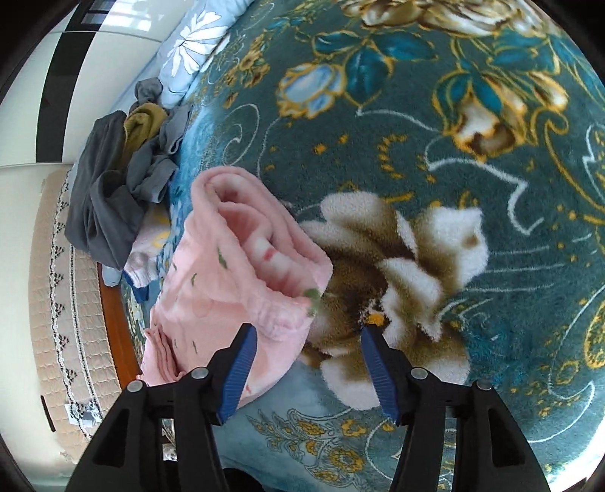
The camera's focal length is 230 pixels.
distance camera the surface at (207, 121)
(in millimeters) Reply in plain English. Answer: 285 mm from the camera.
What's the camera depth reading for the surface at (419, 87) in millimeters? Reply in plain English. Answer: 103 mm from the camera.
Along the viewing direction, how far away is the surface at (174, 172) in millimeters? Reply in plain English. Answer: 356 mm.
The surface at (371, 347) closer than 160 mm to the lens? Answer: yes
